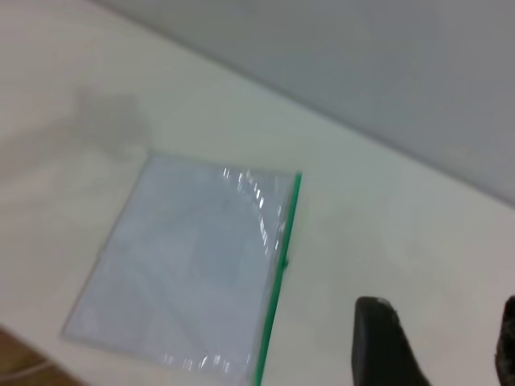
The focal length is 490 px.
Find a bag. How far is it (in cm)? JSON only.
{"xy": [193, 265], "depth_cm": 64.6}
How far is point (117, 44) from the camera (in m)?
0.892
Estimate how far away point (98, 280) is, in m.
0.620
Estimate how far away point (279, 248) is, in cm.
67.8
